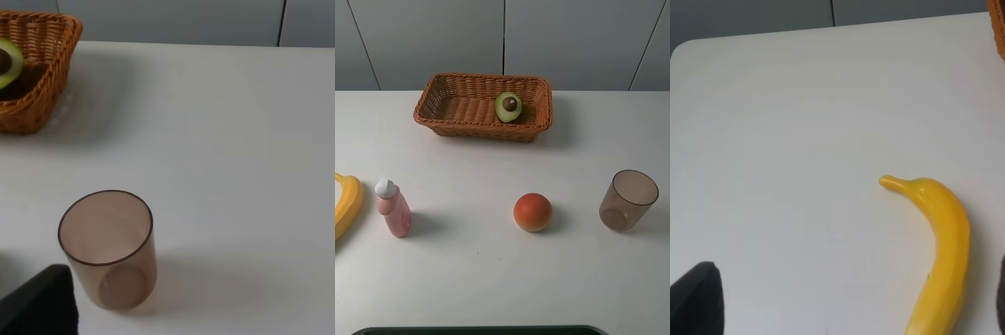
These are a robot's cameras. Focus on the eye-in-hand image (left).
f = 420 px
### lateral offset of the brown cup at 108,248 from the gripper fingers?
[A] right 10.8 cm [B] left 10.8 cm
[B]

### What is the forward (approach-axis) distance from the jaw tips to the brown cup at 108,248?
[A] 38.7 cm [B] 23.2 cm [C] 8.4 cm [D] 13.9 cm
[B]

